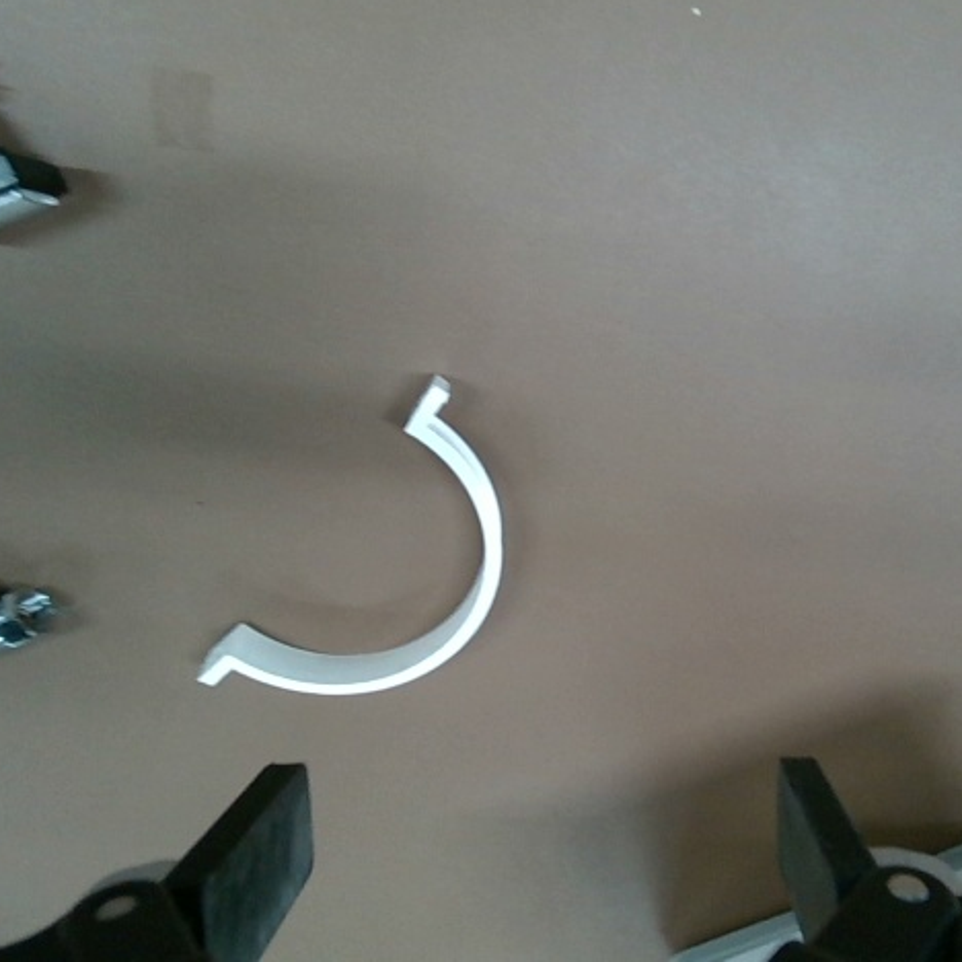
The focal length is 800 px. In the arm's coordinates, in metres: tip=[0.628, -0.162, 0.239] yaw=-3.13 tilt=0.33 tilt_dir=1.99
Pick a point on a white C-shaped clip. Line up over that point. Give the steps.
White C-shaped clip: at (247, 652)
Going straight down, the gripper lands at: (507, 417)
Error right in the picture ≈ -0.138 m
Error up in the picture ≈ -0.110 m
Picture right, in the arm's axes = (cos(yaw), sin(yaw)) = (cos(-3.13), sin(-3.13)) = (-1.000, -0.012)
Picture up, in the arm's axes = (-sin(yaw), cos(yaw)) = (0.012, -1.000)
Move = error right × picture right + error up × picture up = -0.138 × (-1.000, -0.012) + (-0.110) × (0.012, -1.000) = (0.137, 0.112) m
Target = tip + move = (0.628, -0.162) + (0.137, 0.112) = (0.765, -0.050) m
Length of the move = √(0.137² + 0.112²) = 0.177 m
Already lined up (within 0.02 m)? 0.177 ≥ 0.02, so no
